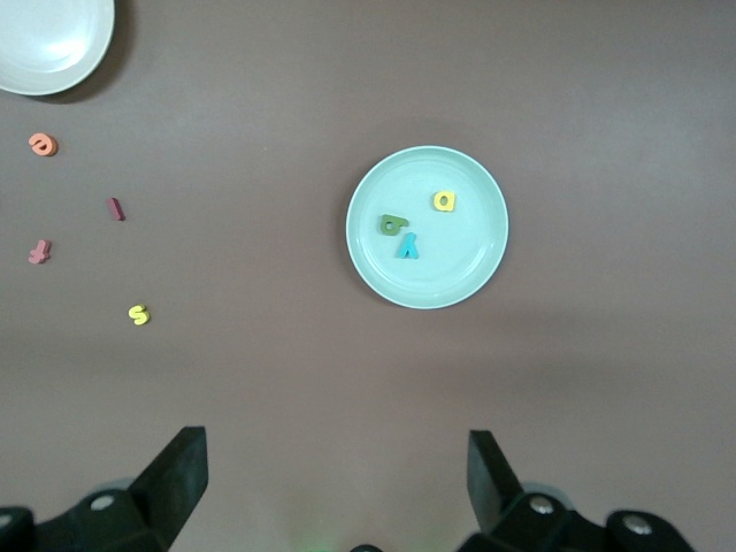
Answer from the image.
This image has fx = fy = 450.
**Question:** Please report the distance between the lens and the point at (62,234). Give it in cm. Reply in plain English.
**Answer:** Roughly 56.0 centimetres.

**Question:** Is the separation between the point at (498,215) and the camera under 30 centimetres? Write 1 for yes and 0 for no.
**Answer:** 0

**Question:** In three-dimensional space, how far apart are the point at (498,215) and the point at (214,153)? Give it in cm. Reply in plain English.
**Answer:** Around 35.7 centimetres.

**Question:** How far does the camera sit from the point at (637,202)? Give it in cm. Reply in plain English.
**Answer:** Maybe 56.7 centimetres.

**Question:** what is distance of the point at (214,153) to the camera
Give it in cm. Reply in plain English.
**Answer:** That's 54.5 centimetres.

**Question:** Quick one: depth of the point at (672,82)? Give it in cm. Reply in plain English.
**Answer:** That's 54.0 centimetres.

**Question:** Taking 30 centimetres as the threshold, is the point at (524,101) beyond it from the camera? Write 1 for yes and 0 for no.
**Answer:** 1

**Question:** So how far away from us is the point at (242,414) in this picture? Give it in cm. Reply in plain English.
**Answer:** The depth is 61.3 centimetres.

